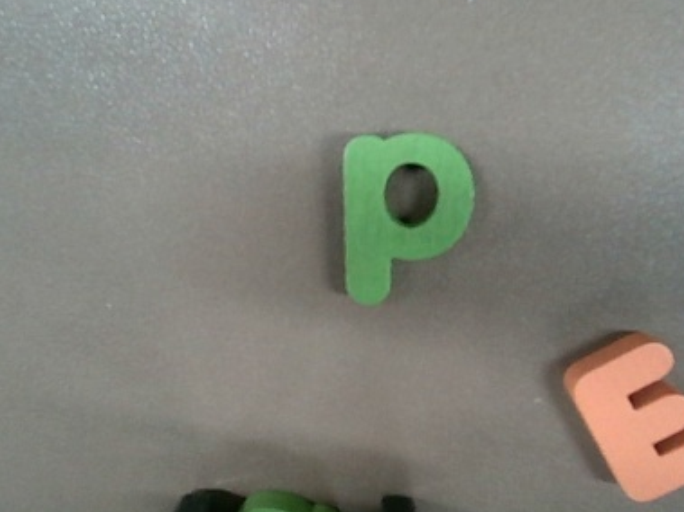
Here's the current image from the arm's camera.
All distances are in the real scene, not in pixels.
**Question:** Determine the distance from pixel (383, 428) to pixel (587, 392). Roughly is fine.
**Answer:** 4 centimeters

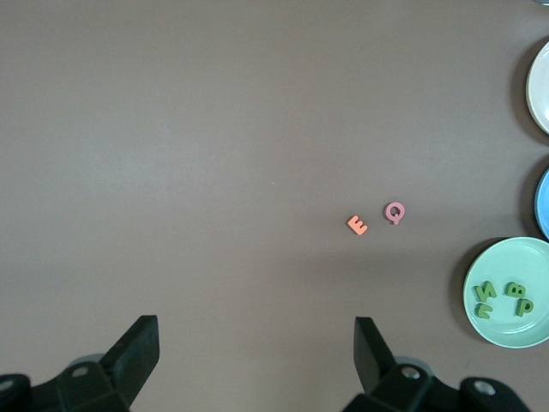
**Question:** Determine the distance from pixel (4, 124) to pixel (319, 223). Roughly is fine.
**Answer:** 56 centimeters

